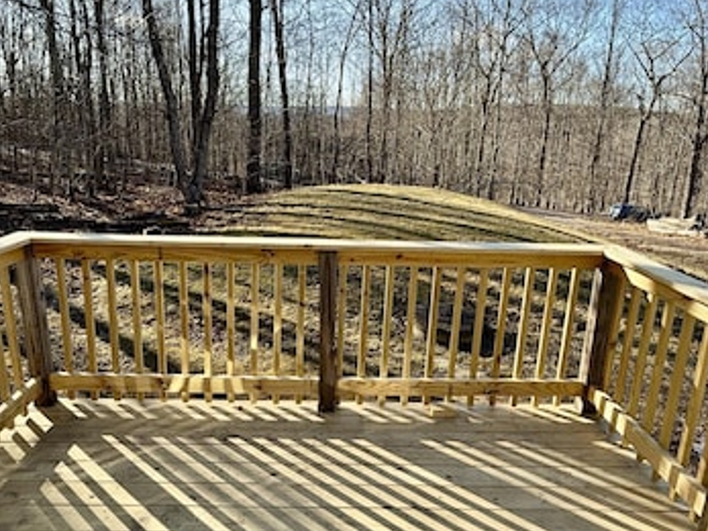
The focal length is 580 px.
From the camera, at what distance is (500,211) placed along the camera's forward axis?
12.6 meters

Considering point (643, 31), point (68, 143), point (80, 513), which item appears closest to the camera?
point (80, 513)

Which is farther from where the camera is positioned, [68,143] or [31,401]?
[68,143]

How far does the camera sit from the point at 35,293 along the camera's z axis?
2976 millimetres

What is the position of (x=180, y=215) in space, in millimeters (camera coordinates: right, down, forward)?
(-3253, -935, 10848)

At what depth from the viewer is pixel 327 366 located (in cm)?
311

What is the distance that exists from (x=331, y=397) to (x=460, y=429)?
702 mm

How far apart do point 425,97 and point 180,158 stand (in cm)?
1687

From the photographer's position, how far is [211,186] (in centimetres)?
1995

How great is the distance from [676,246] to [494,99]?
12779 millimetres

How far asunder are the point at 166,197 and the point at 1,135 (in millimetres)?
4127

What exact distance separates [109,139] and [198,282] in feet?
34.3

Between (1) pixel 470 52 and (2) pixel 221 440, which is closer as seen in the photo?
(2) pixel 221 440

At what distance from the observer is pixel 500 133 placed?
1102 inches

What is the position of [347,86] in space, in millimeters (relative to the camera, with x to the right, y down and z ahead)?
(-311, -8008, 26242)

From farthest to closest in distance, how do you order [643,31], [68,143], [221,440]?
[643,31], [68,143], [221,440]

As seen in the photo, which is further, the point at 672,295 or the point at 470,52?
the point at 470,52

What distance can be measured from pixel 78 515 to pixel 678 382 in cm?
250

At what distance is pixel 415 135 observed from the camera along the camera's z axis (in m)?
27.7

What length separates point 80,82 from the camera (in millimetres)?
12665

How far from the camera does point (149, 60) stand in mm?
20562

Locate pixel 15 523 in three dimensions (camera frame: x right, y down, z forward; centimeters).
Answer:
(-131, 100, 222)

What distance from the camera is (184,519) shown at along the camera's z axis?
7.55 feet
